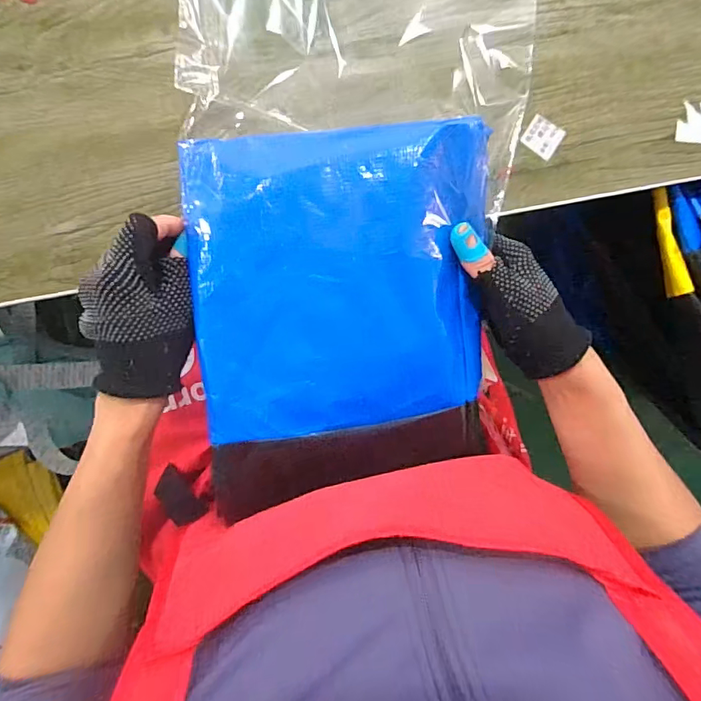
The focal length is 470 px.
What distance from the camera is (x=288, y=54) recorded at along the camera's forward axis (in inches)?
13.25

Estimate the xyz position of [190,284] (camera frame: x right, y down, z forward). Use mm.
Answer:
(-108, -46, 314)

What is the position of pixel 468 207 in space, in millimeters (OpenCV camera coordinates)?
(79, -98, 315)

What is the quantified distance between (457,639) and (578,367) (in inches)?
7.76

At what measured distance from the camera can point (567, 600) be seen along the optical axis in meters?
0.220

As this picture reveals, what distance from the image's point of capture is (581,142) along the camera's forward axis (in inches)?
15.09

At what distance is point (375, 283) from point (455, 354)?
0.076 m

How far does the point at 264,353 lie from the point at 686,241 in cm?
38.9

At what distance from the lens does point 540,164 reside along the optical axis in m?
0.384

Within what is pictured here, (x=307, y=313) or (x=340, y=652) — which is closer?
(x=340, y=652)

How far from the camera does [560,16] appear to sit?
36.2 centimetres

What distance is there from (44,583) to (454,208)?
0.358 meters

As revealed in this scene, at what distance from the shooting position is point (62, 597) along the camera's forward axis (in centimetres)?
31.0

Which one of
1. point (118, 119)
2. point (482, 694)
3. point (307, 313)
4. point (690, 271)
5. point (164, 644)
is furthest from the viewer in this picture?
point (690, 271)

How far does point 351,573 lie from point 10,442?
74.1cm

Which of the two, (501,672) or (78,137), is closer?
(501,672)

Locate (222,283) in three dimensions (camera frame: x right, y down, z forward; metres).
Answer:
(-0.084, -0.046, 0.307)

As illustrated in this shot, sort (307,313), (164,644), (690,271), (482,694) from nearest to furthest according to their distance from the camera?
(482,694)
(164,644)
(307,313)
(690,271)

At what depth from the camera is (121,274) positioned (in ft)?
0.938

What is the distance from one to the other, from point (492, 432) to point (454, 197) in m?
0.242

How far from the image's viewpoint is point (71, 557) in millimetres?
312

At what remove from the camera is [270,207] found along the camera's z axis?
0.307 metres
